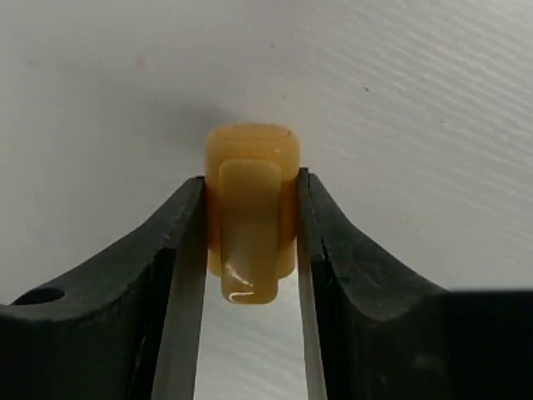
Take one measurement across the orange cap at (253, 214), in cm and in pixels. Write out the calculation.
Real span ~ 4.6 cm
Endpoints: (253, 123), (253, 304)
Span in the image = 304 - 123 = 181 px
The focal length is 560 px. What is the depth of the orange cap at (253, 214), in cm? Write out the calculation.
Distance from the camera = focal length * real span / span in the image = 560 * 4.6 / 181 = 14.2 cm
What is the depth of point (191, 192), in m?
0.13
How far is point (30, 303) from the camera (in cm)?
7.1
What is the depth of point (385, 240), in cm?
18.6
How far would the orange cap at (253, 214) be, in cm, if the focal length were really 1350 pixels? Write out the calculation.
Distance from the camera = focal length * real span / span in the image = 1350 * 4.6 / 181 = 34.3 cm
